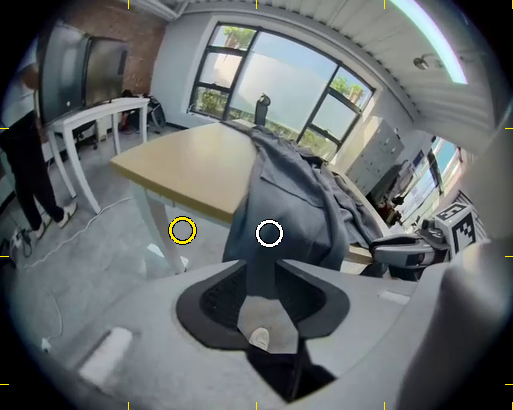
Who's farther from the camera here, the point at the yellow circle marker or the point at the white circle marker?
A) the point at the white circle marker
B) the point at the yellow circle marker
B) the point at the yellow circle marker
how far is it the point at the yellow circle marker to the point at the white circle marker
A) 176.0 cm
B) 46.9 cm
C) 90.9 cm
C) 90.9 cm
